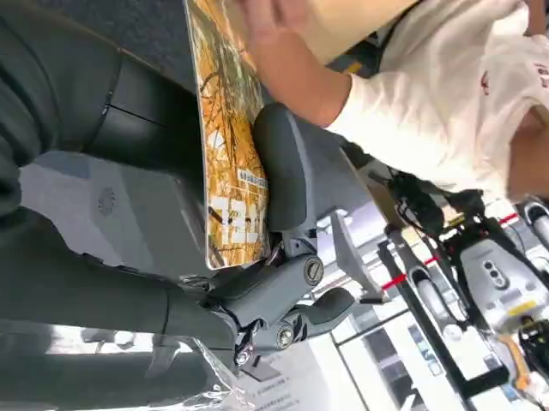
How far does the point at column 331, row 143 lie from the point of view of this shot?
2.46 meters
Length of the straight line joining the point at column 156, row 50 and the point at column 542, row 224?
1.80 meters
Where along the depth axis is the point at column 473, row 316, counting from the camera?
1.78 meters
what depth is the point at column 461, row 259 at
1.75 meters
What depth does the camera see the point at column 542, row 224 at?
1.67 meters
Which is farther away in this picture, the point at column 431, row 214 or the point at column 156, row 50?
The point at column 431, row 214
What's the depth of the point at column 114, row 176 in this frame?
1.14 meters
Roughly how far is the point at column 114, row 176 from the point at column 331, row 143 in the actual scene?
1.61 meters
